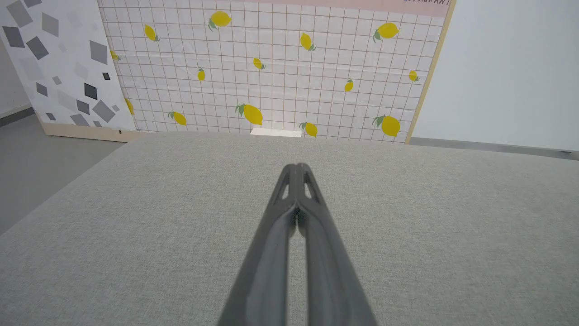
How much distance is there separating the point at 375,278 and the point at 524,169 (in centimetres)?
41.2

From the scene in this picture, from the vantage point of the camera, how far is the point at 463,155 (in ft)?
1.39

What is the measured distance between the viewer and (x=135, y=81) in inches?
36.67

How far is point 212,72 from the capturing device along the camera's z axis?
88.5 centimetres

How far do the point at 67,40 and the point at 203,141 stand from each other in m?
0.97

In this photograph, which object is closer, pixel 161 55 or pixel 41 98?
pixel 161 55

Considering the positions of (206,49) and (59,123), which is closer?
(206,49)

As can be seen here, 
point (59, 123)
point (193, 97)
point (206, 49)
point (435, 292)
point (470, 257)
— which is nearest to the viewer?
point (435, 292)

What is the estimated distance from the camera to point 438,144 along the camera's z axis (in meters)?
1.14

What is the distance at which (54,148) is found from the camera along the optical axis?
106.8 centimetres

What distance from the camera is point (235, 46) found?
0.83 metres

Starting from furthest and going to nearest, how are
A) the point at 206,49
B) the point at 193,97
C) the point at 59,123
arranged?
the point at 59,123, the point at 193,97, the point at 206,49

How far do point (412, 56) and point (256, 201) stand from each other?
830 millimetres

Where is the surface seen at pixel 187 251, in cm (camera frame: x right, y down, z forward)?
(-10.1, 9.8, 21.8)

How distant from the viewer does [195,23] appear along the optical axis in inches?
31.40

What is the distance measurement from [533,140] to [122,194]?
1.73 metres

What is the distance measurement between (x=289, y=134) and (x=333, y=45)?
1.271 feet

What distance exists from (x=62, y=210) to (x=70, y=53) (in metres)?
1.01

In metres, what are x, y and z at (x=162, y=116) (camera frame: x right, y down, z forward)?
(-0.581, -0.173, 1.011)

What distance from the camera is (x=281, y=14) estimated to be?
2.508 feet

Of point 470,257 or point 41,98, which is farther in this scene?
point 41,98

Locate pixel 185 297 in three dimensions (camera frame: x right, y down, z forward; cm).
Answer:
(-8.7, 12.2, 18.3)

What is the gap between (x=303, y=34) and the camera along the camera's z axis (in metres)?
0.79
